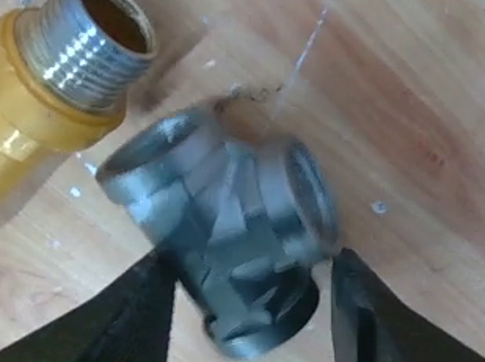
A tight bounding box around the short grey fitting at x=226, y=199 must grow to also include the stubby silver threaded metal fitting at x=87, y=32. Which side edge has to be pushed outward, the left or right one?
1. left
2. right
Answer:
1. left
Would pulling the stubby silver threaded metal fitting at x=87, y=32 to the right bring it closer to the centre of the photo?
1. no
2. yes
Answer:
2. yes
